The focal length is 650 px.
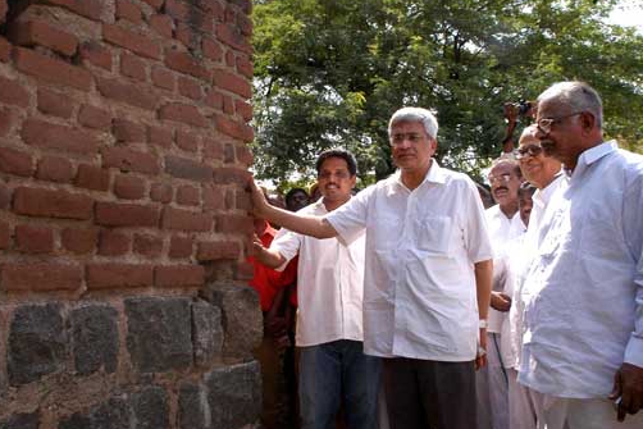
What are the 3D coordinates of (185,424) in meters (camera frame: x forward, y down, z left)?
(2.54, 0.81, 0.53)

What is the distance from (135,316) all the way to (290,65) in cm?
1093

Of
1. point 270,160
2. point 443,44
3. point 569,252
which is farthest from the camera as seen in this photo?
point 443,44

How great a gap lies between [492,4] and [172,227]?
41.8 ft

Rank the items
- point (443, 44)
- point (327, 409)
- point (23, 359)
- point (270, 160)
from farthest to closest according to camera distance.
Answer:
point (443, 44), point (270, 160), point (327, 409), point (23, 359)

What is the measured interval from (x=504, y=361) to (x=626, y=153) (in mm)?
2058

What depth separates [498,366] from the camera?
166 inches

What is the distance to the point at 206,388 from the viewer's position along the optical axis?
2.63m

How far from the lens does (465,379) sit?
3.13m

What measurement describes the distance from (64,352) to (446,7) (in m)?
12.4

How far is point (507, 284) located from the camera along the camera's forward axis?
411 centimetres

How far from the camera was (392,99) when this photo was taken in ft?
39.0

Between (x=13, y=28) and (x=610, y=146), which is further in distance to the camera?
(x=610, y=146)

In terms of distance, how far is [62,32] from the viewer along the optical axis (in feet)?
7.05

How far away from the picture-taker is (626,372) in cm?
221

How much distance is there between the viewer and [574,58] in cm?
1346

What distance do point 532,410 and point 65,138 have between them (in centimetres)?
301

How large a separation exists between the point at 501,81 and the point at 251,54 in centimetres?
1044

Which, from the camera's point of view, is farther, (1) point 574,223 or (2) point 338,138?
(2) point 338,138

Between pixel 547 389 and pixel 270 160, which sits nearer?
pixel 547 389

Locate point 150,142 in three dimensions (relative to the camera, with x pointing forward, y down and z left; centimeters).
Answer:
(247, -27, 65)

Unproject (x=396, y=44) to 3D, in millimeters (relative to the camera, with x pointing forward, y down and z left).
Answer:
(12840, -3362, -1478)

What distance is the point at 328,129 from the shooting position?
11268mm
